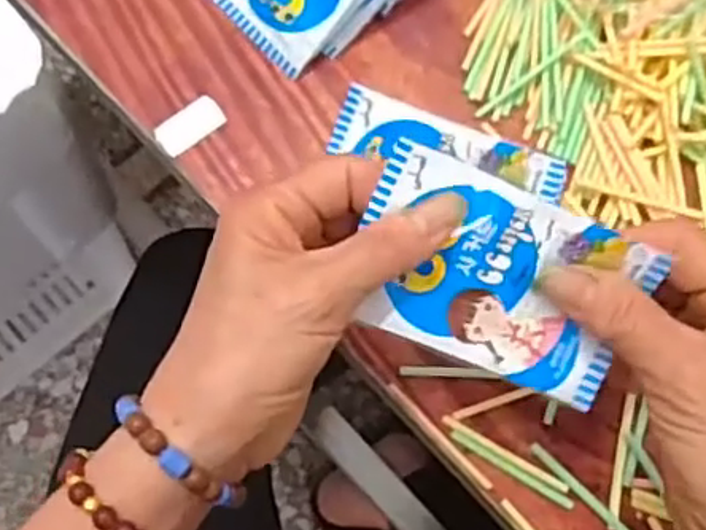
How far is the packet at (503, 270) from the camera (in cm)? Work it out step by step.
Opposite edges: (383, 168), (656, 290)
Actual size ~ 10.6 cm
Size in pixels = sqrt((656 - 383)**2 + (290 - 168)**2) = 299 px
Focal length ~ 910 px
Distance = focal length * actual size / size in pixels = 910 * 10.6 / 299 = 32.3 cm
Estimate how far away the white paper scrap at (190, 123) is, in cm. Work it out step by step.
Opposite edges: (160, 148), (219, 105)
Actual size ~ 3.5 cm
Size in pixels = sqrt((219 - 160)**2 + (148 - 105)**2) = 73 px
Distance = focal length * actual size / size in pixels = 910 * 3.5 / 73 = 43.6 cm
